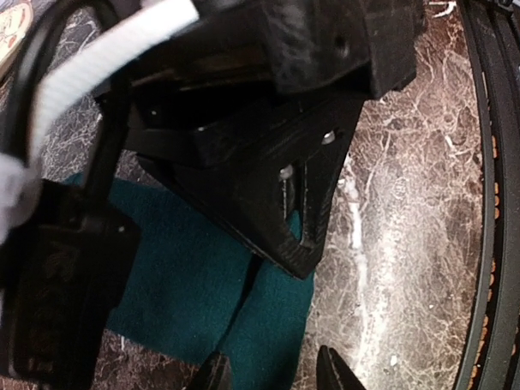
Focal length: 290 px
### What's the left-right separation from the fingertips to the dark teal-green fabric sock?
0.044 meters to the left

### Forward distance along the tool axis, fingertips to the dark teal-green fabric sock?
0.041 meters

